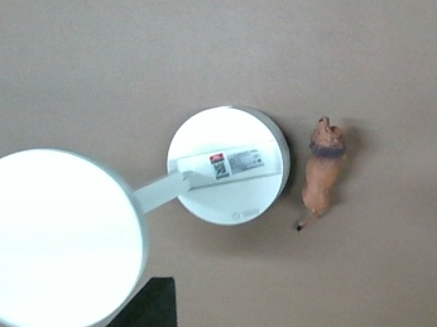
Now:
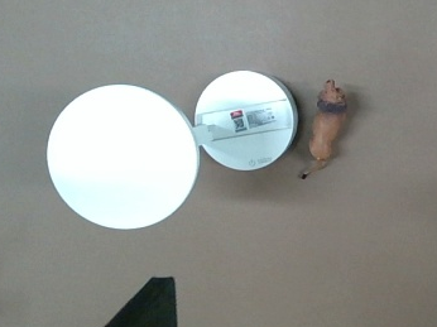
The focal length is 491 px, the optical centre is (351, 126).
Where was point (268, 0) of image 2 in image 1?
[250, 22]
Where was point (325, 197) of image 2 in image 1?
[325, 251]
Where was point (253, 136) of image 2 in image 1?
[237, 184]
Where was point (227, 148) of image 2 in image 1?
[207, 199]
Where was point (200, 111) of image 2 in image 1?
[173, 156]
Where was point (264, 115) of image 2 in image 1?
[249, 158]
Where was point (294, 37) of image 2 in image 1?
[283, 64]
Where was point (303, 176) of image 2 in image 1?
[298, 227]
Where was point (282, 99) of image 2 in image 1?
[269, 139]
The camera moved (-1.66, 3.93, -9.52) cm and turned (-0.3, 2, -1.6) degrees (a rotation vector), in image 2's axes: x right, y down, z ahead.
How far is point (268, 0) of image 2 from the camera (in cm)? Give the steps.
In image 1: (250, 22)
Lens distortion: small
With the camera's turn undone = (250, 22) rotated by (0.3, -2, 1.6) degrees = (235, 15)
Shift in x = 235 − 268 = -33 px
Pixels from centre = 235 − 351 = -116 px
Depth = (focal length × move right − pixels from centre × move ahead) / shift = (491 × (-1.66) − (-116) × (-9.52)) / (-33) = (-815.06 − 1104.32) / (-33) = -1919.38 / (-33) = 58.2 cm
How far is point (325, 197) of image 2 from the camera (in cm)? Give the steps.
In image 1: (325, 251)
Lens distortion: small
With the camera's turn undone = (325, 251) rotated by (0.3, -2, 1.6) degrees = (304, 248)
Shift in y = 248 − 197 = 51 px
Pixels from centre = 248 − 126 = 122 px
Depth = (focal length × move down − pixels from centre × move ahead) / shift = (491 × 3.93 − 122 × (-9.52)) / 51 = (1929.63 − (-1161.44)) / 51 = 3091.07 / 51 = 60.6 cm
